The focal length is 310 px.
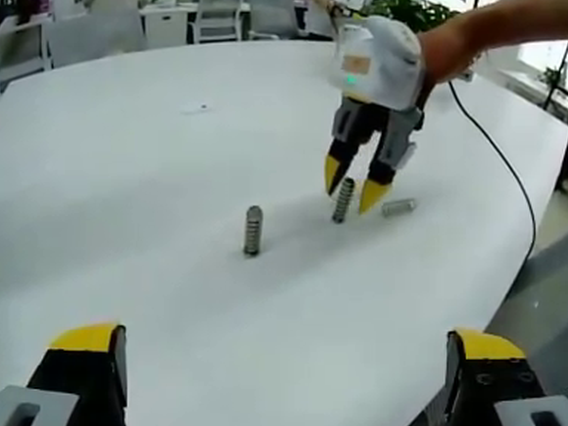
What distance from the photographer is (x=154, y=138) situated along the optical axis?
471mm

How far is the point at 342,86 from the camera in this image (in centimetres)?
23.9

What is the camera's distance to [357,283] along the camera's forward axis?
0.303 meters

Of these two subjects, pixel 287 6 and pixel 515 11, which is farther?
pixel 287 6

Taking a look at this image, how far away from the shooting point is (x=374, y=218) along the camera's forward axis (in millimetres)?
384

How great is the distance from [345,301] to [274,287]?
0.225 ft

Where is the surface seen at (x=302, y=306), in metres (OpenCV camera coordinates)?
(0.016, 0.086, 0.276)

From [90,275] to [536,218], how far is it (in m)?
0.666

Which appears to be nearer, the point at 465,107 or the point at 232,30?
the point at 465,107

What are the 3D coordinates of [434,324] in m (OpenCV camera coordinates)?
(0.146, 0.112, 0.269)

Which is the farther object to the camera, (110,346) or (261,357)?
(261,357)

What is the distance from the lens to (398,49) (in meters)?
0.200

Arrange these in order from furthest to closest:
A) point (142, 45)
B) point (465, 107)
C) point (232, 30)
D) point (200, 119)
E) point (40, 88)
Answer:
point (232, 30) → point (142, 45) → point (465, 107) → point (40, 88) → point (200, 119)

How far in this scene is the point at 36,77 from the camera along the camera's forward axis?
0.701 m

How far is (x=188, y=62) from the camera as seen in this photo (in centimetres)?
82.5

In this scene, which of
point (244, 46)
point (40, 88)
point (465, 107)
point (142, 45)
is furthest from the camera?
point (142, 45)

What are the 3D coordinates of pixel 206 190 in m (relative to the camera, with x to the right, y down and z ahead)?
(-0.099, -0.028, 0.387)

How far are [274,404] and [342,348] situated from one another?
77mm

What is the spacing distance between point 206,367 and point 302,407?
0.080 m

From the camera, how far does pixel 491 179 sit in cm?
51.1

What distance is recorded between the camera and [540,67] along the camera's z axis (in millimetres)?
3447

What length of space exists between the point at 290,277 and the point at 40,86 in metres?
0.885

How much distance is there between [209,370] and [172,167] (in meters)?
0.286
